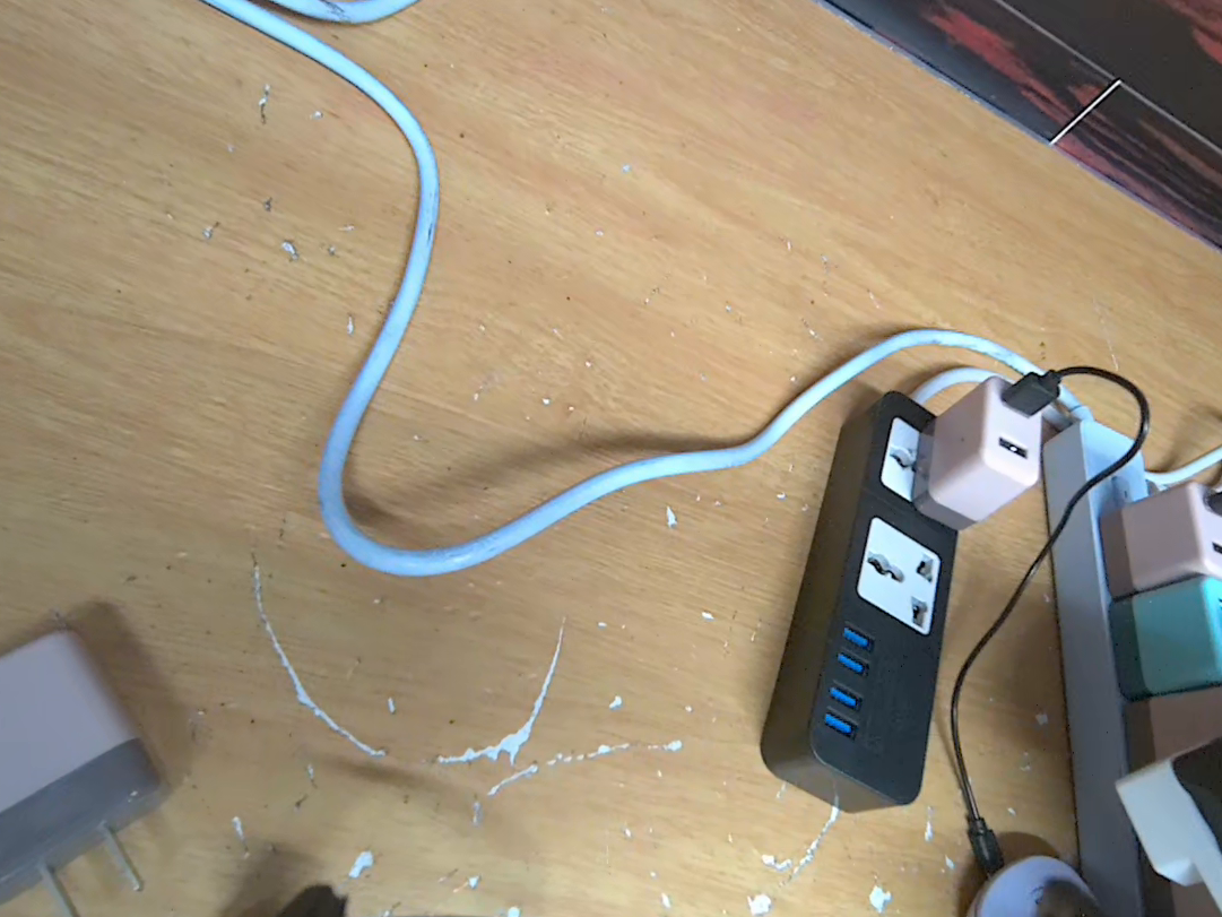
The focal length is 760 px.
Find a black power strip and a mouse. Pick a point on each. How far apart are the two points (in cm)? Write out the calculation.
Black power strip: at (845, 741), depth ≈ 25.8 cm
Mouse: at (1003, 910), depth ≈ 27.6 cm
Difference in the image plane ≈ 8.8 cm
Depth difference = 27.6 - 25.8 = 1.8 cm
Distance = √(difference in the image plane² + depth difference²) = √(8.8² + 1.8²) = 9.0 cm
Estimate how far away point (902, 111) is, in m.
0.463
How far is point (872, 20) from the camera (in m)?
0.507
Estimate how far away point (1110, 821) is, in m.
0.310
